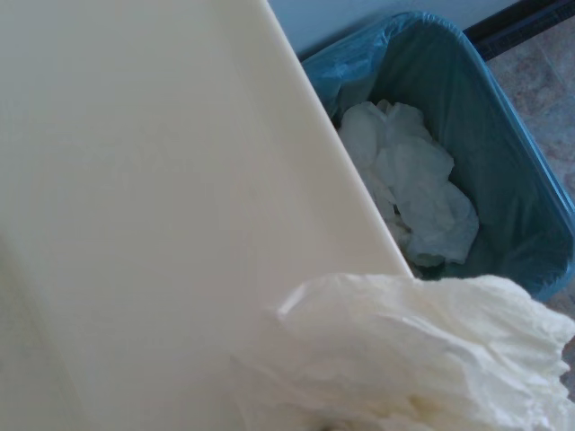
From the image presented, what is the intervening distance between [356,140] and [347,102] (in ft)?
0.203

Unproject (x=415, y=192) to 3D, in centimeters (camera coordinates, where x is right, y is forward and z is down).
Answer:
(18.3, 81.8, -3.9)

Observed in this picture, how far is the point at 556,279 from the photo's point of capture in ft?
1.957

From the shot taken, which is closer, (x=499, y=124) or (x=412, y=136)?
(x=499, y=124)

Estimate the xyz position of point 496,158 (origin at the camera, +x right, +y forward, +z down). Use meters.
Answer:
(0.252, 0.677, -0.075)

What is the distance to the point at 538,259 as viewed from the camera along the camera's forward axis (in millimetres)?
639

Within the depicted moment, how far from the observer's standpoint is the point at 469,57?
2.062 ft

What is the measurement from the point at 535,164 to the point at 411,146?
0.225 m

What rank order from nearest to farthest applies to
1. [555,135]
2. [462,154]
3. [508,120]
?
1. [508,120]
2. [462,154]
3. [555,135]

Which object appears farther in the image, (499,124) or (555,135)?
(555,135)

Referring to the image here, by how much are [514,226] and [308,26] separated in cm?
37.0

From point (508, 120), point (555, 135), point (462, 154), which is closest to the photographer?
point (508, 120)

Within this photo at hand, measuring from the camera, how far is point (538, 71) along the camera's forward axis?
1.013 m

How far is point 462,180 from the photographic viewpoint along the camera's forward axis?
809mm

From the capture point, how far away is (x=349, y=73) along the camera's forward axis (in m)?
0.653

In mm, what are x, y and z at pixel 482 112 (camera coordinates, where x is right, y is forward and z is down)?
(227, 657, -128)

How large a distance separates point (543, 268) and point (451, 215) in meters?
0.210

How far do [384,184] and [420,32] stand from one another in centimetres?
23.8

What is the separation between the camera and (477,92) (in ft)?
2.120

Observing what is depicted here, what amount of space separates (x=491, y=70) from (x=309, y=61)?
52.6 cm

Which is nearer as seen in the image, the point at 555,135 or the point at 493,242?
the point at 493,242

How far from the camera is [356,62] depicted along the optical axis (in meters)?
0.646

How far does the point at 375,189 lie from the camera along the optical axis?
81.7cm
